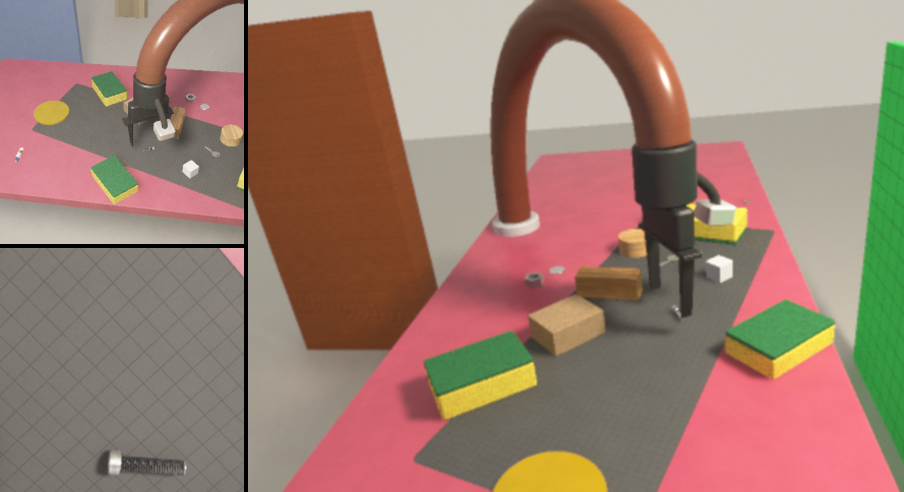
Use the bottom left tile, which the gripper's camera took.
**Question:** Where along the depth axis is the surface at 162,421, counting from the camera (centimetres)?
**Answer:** 12.3 cm.

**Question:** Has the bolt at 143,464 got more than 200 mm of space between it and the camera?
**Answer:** Nope.

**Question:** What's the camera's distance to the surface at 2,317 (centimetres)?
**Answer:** 11.4 cm.

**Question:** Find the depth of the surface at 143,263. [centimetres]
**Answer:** 11.1 cm.

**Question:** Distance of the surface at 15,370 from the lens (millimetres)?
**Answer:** 118 mm.

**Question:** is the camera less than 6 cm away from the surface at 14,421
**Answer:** Nope.

